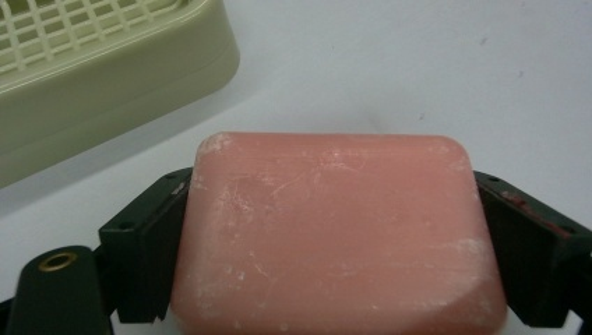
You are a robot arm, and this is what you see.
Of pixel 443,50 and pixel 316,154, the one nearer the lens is pixel 316,154.
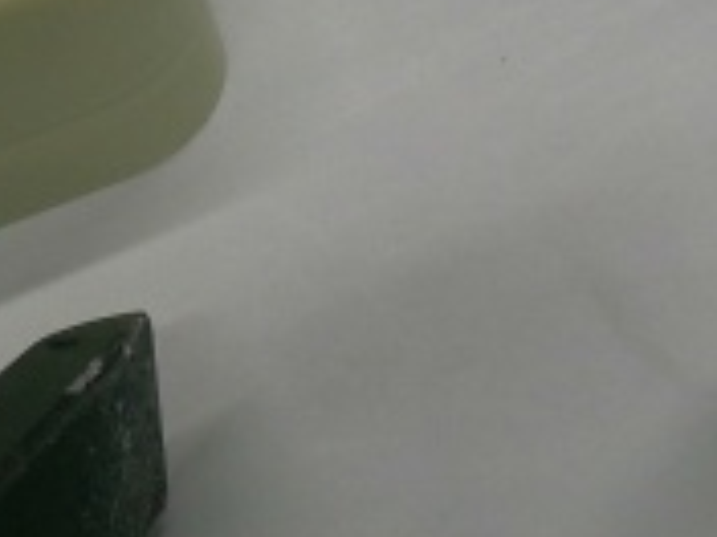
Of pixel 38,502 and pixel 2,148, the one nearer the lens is pixel 38,502.
